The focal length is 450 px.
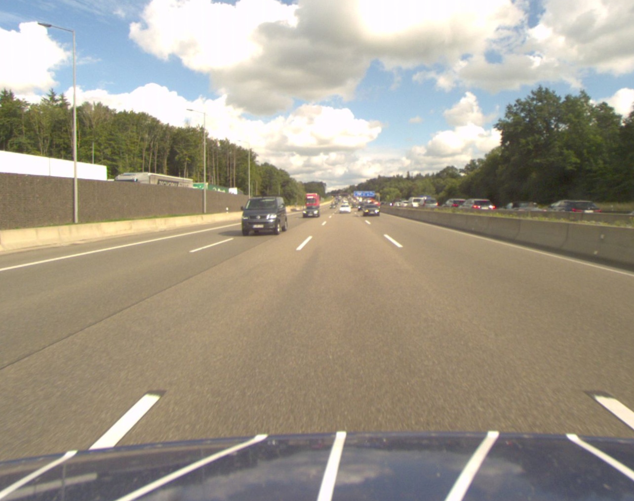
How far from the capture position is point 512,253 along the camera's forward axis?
1290cm

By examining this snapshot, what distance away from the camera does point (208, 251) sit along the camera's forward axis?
16938 millimetres

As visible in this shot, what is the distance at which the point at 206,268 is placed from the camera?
12.2 metres

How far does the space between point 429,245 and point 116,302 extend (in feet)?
36.1

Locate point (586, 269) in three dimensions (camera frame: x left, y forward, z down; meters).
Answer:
(-6.10, 9.87, 0.40)

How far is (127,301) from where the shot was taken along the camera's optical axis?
8.53 meters

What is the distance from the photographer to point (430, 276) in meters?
9.69

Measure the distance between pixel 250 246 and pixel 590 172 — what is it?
248ft

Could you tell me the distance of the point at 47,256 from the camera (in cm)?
1697

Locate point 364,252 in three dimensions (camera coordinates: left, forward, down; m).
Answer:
(-1.63, 14.83, 0.01)

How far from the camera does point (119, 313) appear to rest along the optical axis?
754 centimetres

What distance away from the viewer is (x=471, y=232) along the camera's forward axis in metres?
21.2

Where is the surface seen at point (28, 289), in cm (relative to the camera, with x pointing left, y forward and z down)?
(621, 1028, 79)

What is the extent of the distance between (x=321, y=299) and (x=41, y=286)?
263 inches

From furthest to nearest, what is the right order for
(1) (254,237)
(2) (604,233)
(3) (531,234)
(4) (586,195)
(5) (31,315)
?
(4) (586,195)
(1) (254,237)
(3) (531,234)
(2) (604,233)
(5) (31,315)

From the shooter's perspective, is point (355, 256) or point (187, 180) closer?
point (355, 256)

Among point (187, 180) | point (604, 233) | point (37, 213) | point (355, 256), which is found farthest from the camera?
point (187, 180)

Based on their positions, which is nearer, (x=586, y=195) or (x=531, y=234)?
(x=531, y=234)

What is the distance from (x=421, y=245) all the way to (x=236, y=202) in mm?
56315

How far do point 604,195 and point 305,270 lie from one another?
7685 cm

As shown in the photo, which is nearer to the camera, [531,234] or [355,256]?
[355,256]

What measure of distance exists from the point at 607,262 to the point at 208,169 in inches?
1917

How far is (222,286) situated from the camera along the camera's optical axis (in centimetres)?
959
